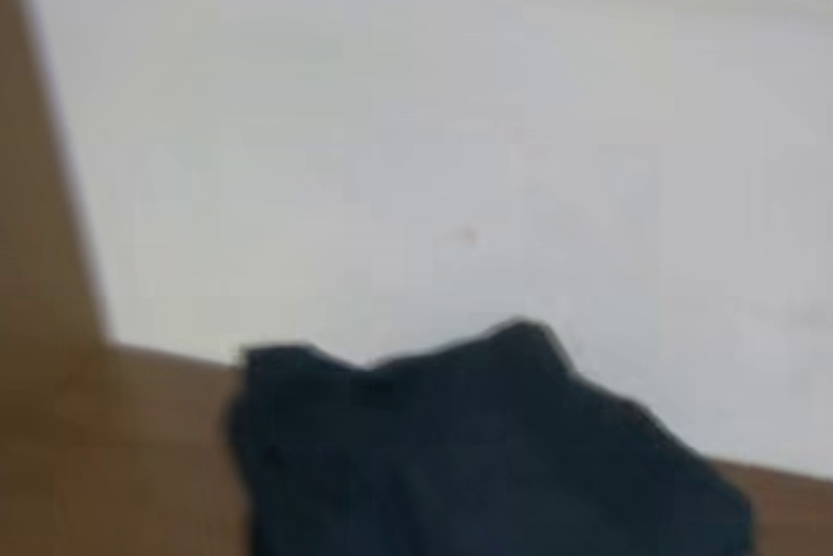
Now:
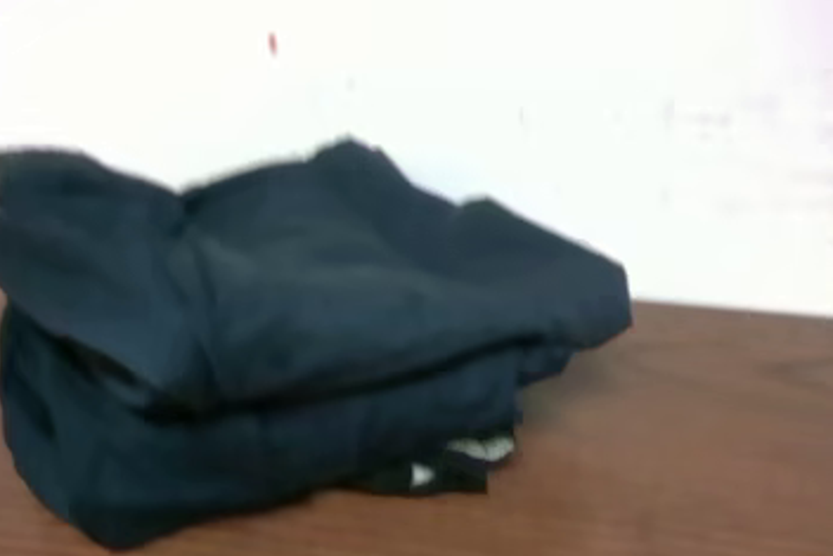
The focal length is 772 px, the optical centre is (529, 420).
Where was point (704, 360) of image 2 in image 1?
[824, 552]
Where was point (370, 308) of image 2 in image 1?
[535, 555]
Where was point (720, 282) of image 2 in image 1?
out of view
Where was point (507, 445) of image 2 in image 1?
out of view
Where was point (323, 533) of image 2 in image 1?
out of view
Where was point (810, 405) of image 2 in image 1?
out of view
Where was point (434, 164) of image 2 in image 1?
[594, 339]
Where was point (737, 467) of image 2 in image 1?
out of view
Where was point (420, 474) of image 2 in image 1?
out of view
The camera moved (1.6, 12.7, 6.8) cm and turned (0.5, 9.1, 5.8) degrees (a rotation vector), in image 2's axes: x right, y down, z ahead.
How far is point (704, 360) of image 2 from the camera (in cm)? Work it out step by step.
Same point in image 1: (824, 552)
Lens distortion: small
With the camera's turn undone = (824, 552) rotated by (-0.5, -9.1, -5.8) degrees = (702, 529)
Shift in y = 529 - 360 = 169 px
Pixels from centre = 529 - 420 = 109 px
Depth = (focal length · move down - pixels from centre · move ahead) / shift = (772 · 12.7 - 109 · 6.8) / 169 = (9804.4 - 741.2) / 169 = 9063.2 / 169 = 53.6 cm
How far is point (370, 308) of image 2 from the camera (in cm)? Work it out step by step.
Same point in image 1: (535, 555)
Lens distortion: small
With the camera's turn undone = (535, 555) rotated by (-0.5, -9.1, -5.8) degrees = (426, 568)
Shift in y = 568 - 308 = 260 px
Pixels from centre = 568 - 420 = 148 px
Depth = (focal length · move down - pixels from centre · move ahead) / shift = (772 · 12.7 - 148 · 6.8) / 260 = (9804.4 - 1006.4) / 260 = 8798 / 260 = 33.8 cm
